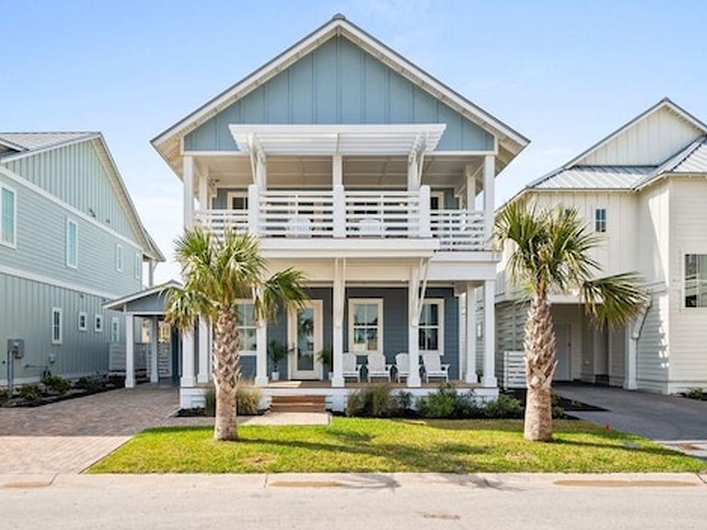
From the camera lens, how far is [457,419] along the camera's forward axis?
13478mm

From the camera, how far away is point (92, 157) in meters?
25.6

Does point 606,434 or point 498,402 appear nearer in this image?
point 606,434

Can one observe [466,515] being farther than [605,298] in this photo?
No

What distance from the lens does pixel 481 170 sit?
56.2ft

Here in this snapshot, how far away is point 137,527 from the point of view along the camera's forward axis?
6.28m

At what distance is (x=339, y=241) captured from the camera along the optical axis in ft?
45.9

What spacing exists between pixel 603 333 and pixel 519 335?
3580mm

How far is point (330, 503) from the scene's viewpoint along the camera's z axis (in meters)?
7.36

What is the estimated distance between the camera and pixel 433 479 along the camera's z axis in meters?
8.52

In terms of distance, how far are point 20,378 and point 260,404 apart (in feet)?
33.9

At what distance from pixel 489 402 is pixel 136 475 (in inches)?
328

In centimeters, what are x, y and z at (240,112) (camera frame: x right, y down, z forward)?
(-294, -396, 1586)

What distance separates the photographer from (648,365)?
68.1ft

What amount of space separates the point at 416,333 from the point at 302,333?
450cm

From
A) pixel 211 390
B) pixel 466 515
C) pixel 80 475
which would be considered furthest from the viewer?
pixel 211 390

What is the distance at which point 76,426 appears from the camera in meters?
12.4

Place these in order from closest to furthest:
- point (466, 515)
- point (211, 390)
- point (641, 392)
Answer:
point (466, 515), point (211, 390), point (641, 392)

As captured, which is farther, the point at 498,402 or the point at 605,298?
the point at 498,402

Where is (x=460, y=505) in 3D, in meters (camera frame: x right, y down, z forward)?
(1.28, 2.89, 7.33)

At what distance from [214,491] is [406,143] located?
1006 centimetres

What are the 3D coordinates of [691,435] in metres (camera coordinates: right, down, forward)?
(6.54, 3.32, 12.08)

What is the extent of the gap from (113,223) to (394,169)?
16565 mm
